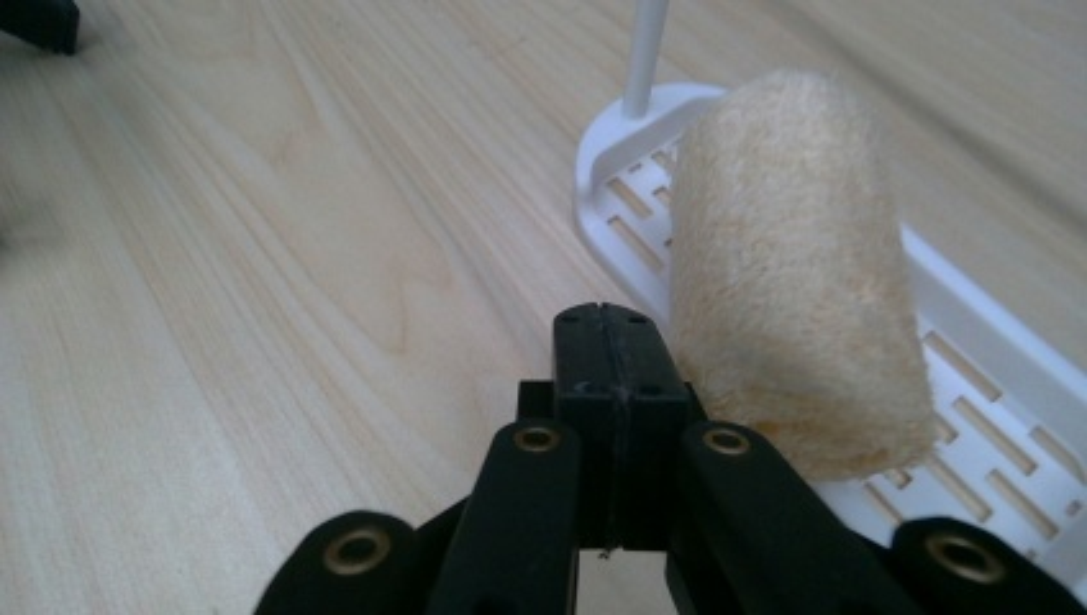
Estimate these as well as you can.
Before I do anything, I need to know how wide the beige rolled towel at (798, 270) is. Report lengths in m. 0.046 m
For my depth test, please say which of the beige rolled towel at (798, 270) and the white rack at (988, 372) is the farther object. the white rack
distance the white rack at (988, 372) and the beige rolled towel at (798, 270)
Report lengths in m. 0.079 m
